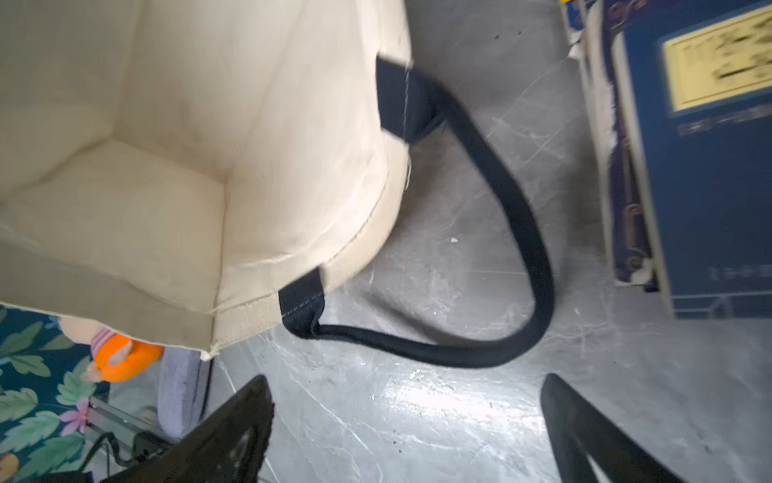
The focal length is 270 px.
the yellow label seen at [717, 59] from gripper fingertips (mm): 190
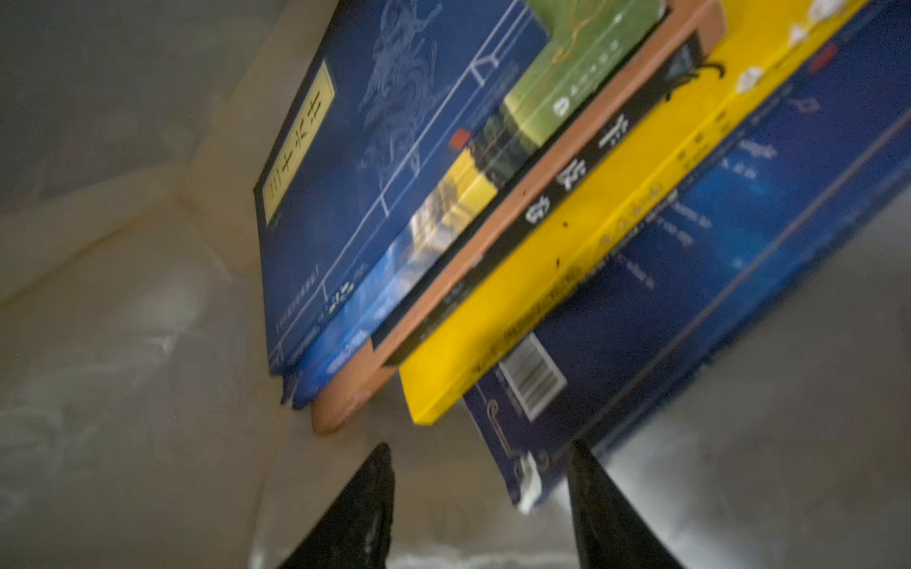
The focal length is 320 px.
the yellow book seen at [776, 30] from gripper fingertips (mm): 133
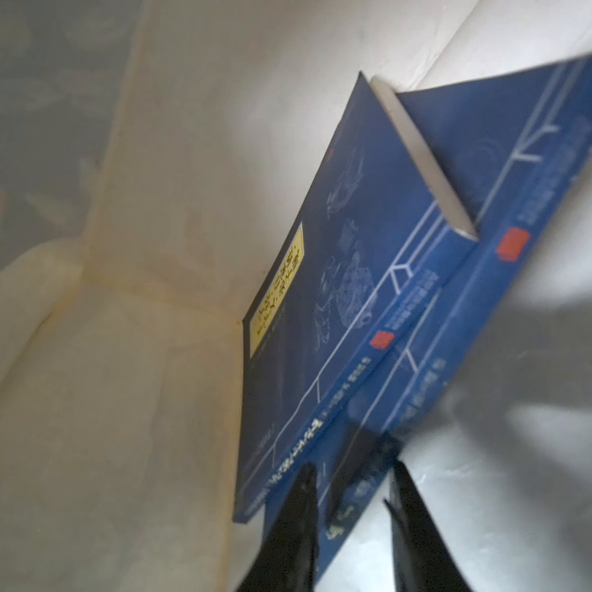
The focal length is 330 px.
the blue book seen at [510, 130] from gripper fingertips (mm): 96
